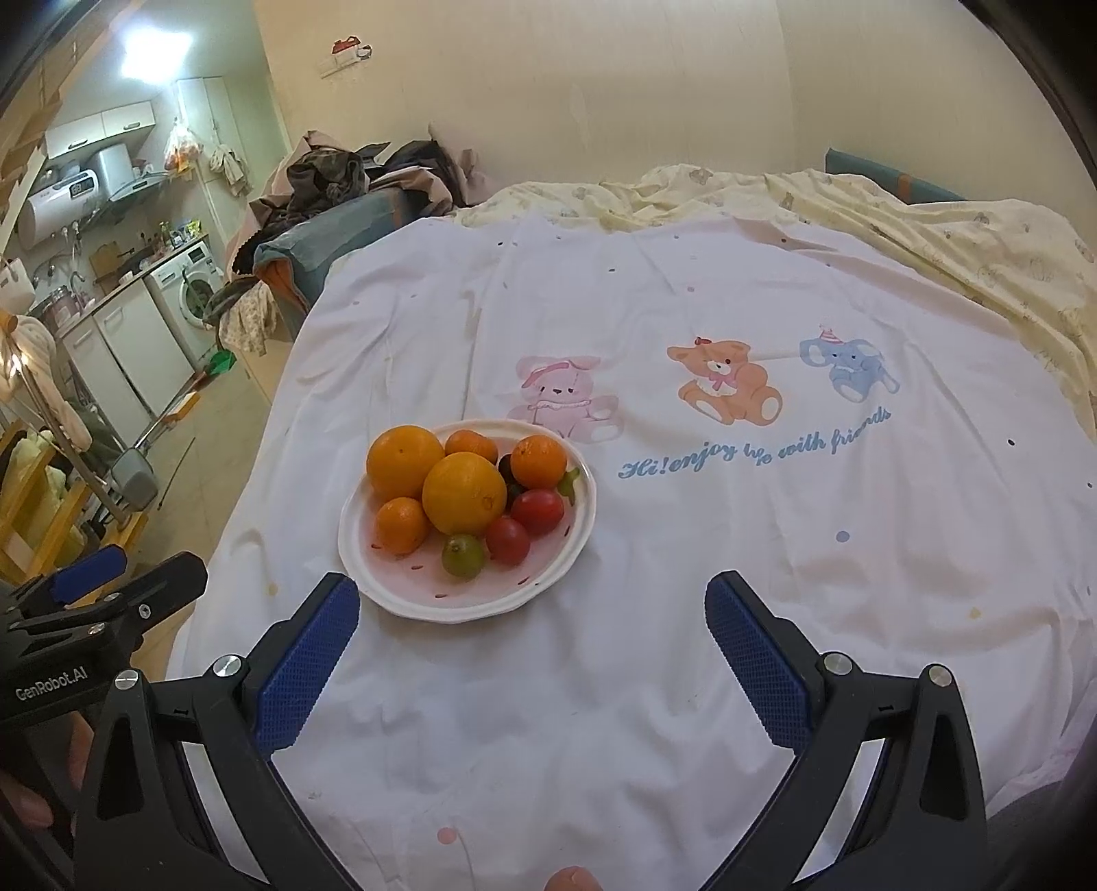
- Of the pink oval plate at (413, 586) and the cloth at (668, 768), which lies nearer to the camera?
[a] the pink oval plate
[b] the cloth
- b
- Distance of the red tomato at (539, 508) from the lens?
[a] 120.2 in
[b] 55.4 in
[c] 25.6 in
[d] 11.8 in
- d
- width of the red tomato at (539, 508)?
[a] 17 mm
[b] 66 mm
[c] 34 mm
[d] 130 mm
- c
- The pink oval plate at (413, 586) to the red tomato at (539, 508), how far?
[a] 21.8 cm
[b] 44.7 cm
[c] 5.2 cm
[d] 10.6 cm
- d
